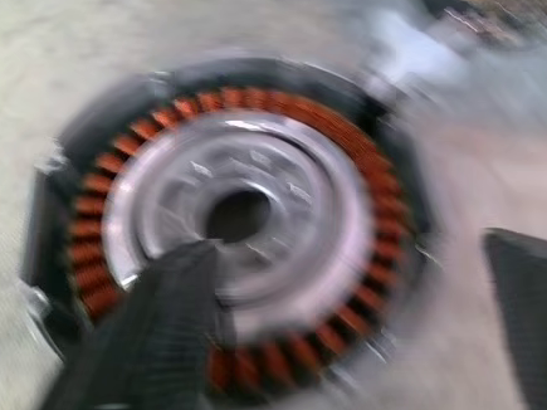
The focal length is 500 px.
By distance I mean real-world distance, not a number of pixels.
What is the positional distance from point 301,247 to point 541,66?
0.067 m

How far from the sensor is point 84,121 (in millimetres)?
132

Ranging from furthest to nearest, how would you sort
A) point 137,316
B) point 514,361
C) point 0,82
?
point 0,82
point 514,361
point 137,316

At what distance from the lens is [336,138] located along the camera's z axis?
0.413 ft

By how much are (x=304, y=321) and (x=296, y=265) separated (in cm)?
1.2

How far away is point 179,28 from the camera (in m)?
0.186

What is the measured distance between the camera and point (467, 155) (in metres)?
0.149

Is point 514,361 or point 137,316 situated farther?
point 514,361

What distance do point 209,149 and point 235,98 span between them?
17 mm

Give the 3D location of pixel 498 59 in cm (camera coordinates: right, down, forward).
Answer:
(5.1, -3.3, 10.9)

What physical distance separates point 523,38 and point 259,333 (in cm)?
8.7

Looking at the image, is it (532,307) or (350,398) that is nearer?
(532,307)

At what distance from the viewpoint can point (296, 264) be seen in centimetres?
11.2

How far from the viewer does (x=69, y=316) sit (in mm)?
113

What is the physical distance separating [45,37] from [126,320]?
154mm

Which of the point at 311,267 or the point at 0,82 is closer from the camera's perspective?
the point at 311,267

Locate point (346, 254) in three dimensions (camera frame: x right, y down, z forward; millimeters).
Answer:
(16, 11, 112)

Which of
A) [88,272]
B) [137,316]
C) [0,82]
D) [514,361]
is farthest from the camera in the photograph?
[0,82]

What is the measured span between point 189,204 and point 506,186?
0.299ft

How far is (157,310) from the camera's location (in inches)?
2.86

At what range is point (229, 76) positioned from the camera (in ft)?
0.455

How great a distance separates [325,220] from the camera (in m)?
0.116

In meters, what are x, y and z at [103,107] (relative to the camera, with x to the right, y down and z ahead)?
(-0.044, -0.025, 0.134)
